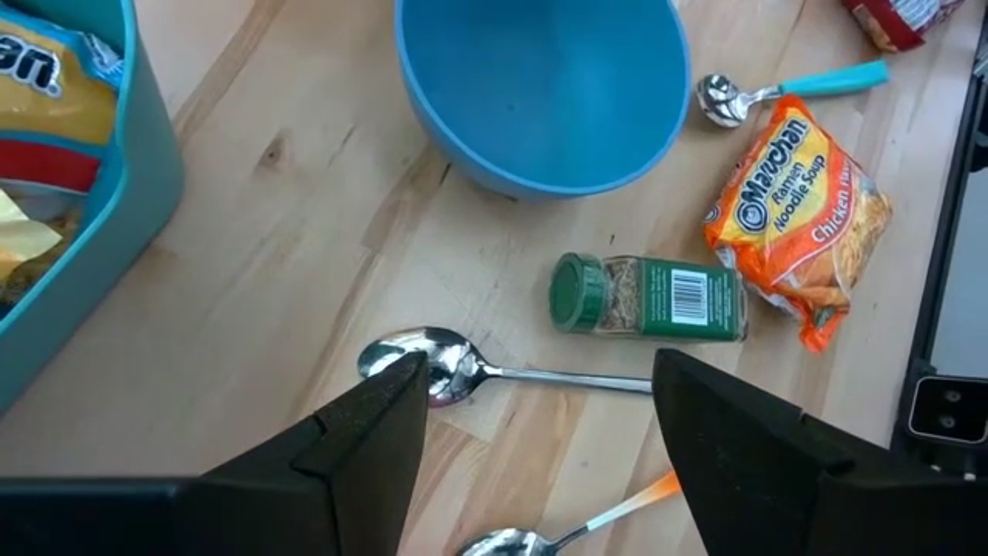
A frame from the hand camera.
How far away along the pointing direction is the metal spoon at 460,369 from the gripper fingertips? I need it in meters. 0.136 m
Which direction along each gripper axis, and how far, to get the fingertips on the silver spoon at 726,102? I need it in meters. 0.143 m to the right; 0.055 m up; 0.260 m forward
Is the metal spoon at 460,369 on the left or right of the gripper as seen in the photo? Left
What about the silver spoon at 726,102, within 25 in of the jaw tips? Yep
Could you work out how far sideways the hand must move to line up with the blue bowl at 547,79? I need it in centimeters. 1.9 cm to the right
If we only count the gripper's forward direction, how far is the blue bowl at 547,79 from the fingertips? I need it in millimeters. 229 mm
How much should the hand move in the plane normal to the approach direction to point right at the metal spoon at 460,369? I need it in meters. 0.030 m to the left; 0.078 m down
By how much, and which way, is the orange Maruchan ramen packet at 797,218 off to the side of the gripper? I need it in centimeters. 17.4 cm to the right
